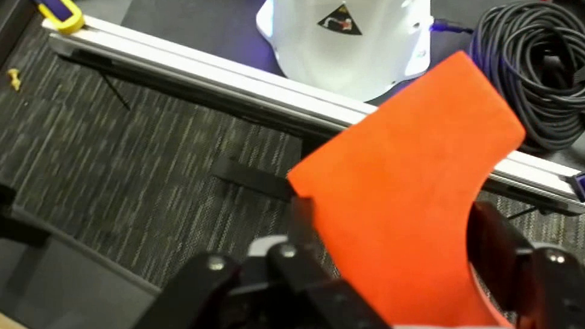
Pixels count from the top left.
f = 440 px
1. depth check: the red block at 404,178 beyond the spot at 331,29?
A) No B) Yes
A)
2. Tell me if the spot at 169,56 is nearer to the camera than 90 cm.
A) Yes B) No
A)
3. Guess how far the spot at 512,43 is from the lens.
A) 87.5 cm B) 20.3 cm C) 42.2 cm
C)
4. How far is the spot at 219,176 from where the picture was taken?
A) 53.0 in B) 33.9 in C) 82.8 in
A)
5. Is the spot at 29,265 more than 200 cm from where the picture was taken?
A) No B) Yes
A)
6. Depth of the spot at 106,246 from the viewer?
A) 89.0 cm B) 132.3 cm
B)
